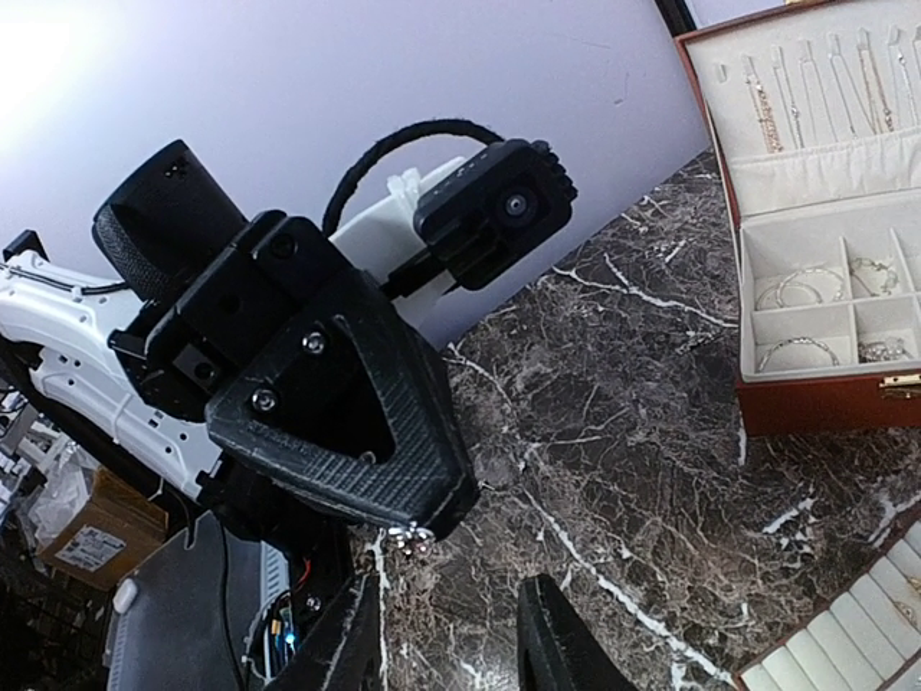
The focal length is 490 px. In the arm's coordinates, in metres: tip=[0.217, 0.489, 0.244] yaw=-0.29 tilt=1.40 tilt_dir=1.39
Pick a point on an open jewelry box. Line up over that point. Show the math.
Open jewelry box: pixel (808, 412)
Where the gripper would land: below the image
Gap right in the image ~ 0.151 m
Gap up in the image ~ 0.141 m
Image right, in the arm's axes = (cos(yaw), sin(yaw)) = (cos(-0.29), sin(-0.29)) = (0.958, -0.286)
Image up, in the arm's axes = (-sin(yaw), cos(yaw)) = (0.286, 0.958)
Move = gap right * image right + gap up * image up = 0.151 * (0.958, -0.286) + 0.141 * (0.286, 0.958) = (0.185, 0.092) m
Goal = tip + move = (0.217, 0.489) + (0.185, 0.092) = (0.402, 0.581) m
Distance to move = sqrt(0.185**2 + 0.092**2) = 0.207 m
Lined up before moving (within 0.02 m)? 0.207 >= 0.02, so no
